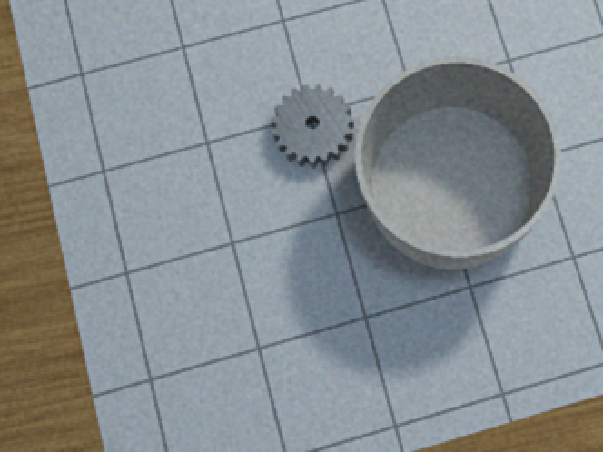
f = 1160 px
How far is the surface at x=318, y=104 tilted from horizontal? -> 0°
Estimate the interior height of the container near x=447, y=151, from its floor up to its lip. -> 0.050 metres
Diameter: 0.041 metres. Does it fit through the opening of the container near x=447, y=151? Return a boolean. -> true
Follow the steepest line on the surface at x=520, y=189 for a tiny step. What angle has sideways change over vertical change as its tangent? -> 90°
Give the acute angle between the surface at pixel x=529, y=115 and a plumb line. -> 3°
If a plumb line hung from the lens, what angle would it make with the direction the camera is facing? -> 12°
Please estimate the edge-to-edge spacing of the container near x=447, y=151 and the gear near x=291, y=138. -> 0.010 metres
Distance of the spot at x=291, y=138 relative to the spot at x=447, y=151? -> 0.066 metres
